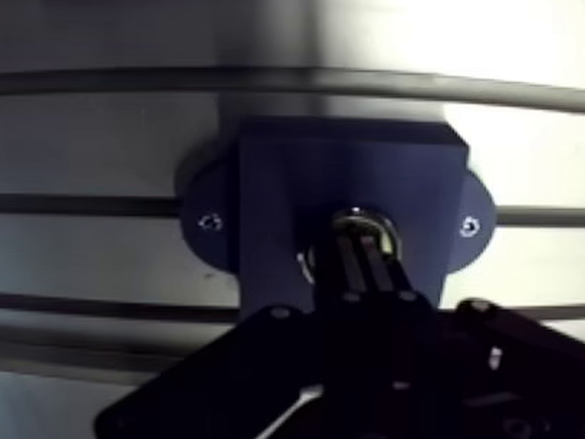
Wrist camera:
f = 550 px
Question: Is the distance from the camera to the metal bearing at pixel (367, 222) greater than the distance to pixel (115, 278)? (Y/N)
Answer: N.

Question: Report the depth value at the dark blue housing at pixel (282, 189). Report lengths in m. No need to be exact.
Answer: 0.18 m.

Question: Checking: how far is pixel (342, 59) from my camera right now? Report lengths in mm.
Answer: 180 mm.

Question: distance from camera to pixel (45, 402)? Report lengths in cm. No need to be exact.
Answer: 24 cm.

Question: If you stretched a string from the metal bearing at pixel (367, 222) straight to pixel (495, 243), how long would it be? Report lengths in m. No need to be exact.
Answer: 0.07 m.

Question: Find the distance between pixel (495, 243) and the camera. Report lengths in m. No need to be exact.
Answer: 0.22 m.

